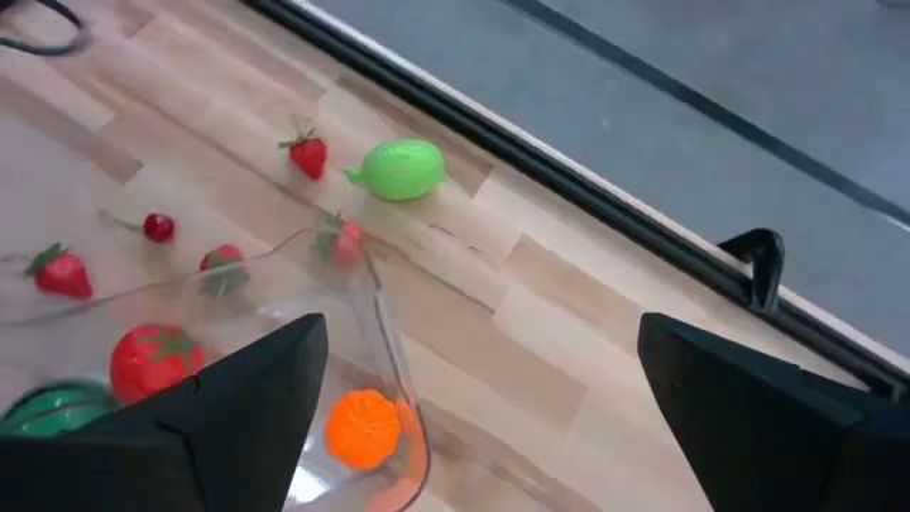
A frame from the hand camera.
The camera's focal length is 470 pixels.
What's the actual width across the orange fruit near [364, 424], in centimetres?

5.0

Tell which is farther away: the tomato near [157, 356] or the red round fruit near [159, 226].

red round fruit

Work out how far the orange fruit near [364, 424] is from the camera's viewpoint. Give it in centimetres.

31.4

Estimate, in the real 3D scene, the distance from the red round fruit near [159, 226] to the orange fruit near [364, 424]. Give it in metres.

0.220

